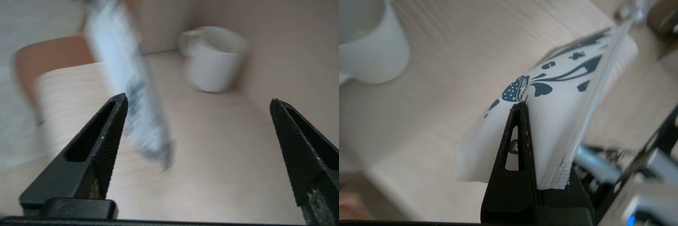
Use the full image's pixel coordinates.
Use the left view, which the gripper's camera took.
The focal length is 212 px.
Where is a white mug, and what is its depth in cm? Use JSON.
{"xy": [215, 59], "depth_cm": 35.9}
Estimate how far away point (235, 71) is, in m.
0.400
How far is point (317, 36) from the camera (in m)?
0.288
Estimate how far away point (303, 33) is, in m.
0.306
